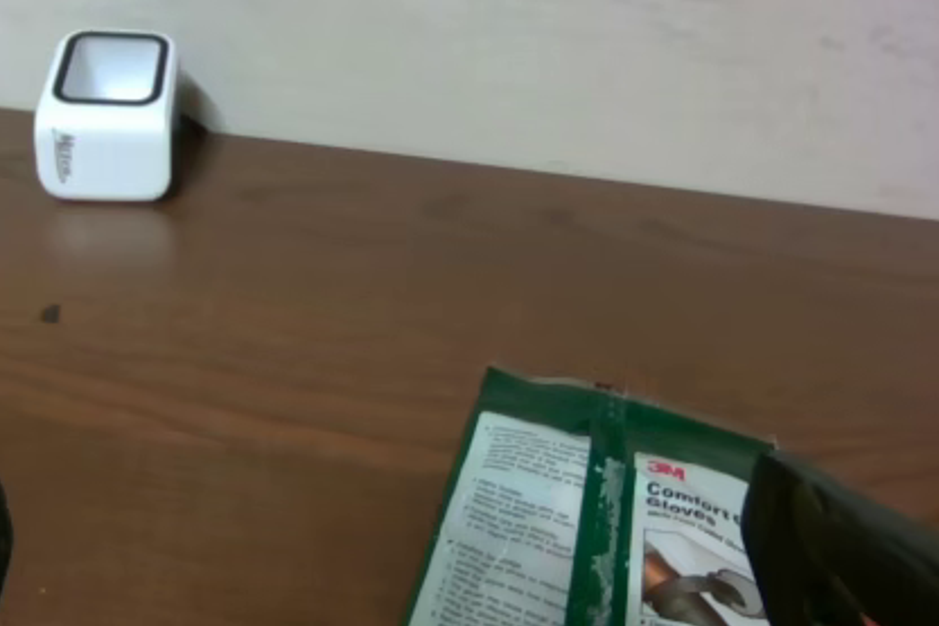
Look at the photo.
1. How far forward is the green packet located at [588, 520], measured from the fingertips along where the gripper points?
5.7 inches
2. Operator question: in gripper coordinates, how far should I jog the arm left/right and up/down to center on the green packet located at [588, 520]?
3.4 inches to the right, 5.6 inches down
